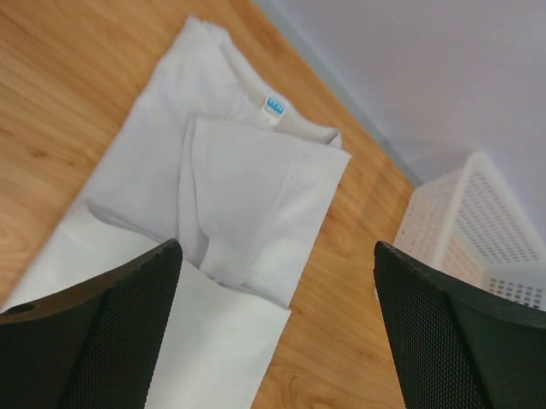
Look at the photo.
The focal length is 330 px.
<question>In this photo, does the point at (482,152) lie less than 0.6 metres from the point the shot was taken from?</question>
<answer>yes</answer>
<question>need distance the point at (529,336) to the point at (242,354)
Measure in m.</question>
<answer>around 0.323 metres</answer>
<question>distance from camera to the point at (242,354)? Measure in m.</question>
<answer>around 0.341 metres</answer>
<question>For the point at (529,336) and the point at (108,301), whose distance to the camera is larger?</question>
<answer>the point at (108,301)</answer>
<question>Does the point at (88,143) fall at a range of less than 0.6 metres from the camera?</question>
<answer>yes</answer>
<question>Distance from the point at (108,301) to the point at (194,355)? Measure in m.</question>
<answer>around 0.257 metres</answer>
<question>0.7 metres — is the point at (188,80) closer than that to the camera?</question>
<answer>yes</answer>
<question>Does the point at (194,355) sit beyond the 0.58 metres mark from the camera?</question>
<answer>no</answer>
